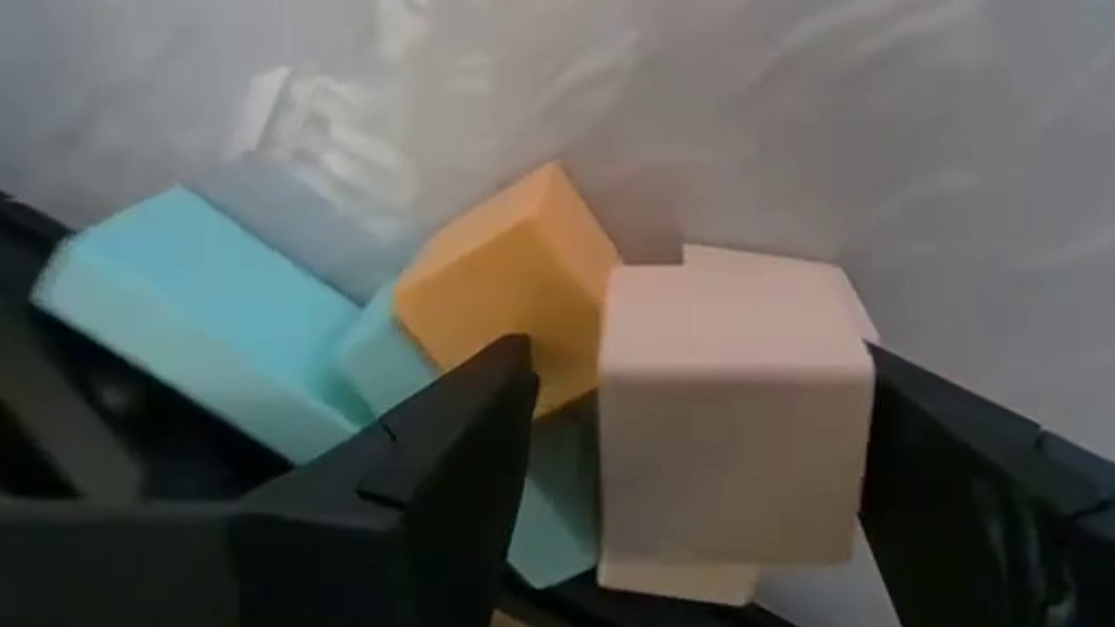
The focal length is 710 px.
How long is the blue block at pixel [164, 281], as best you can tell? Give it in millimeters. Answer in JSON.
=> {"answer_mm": 55}
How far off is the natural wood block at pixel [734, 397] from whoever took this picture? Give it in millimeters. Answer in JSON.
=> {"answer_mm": 88}
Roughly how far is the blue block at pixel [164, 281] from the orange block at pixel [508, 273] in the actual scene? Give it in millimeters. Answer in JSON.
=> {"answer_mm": 61}
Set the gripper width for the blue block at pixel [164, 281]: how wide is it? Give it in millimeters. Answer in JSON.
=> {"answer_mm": 31}
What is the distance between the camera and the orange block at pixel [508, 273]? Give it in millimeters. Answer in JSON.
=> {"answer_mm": 109}
